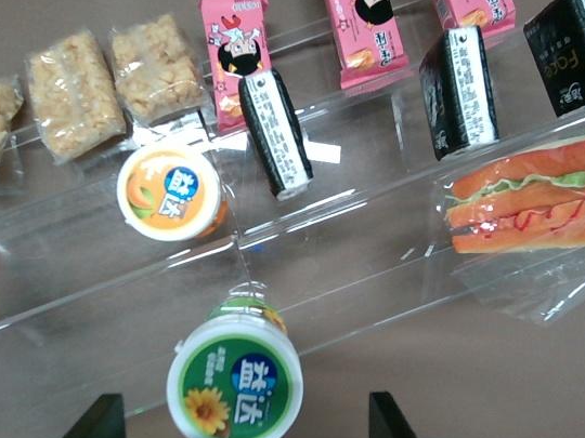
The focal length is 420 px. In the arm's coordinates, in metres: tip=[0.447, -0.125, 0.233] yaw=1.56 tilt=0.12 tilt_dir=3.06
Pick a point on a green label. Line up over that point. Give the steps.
Green label: pixel (234, 387)
Where the gripper would land: (252, 388)
Gap right in the image ≈ -0.006 m
Gap up in the image ≈ 0.001 m
Image right, in the arm's axes = (cos(yaw), sin(yaw)) = (cos(1.56), sin(1.56)) = (0.011, 1.000)
Image up, in the arm's axes = (-sin(yaw), cos(yaw)) = (-1.000, 0.011)
Move = gap right · image right + gap up · image up = -0.006 · (0.011, 1.000) + 0.001 · (-1.000, 0.011) = (-0.001, -0.006) m
Target = tip + move = (0.447, -0.125) + (-0.001, -0.006) = (0.446, -0.131) m
Length of the move = √((-0.001)² + (-0.006)²) = 0.006 m
Lined up already (within 0.02 m)? 0.006 < 0.02, so yes
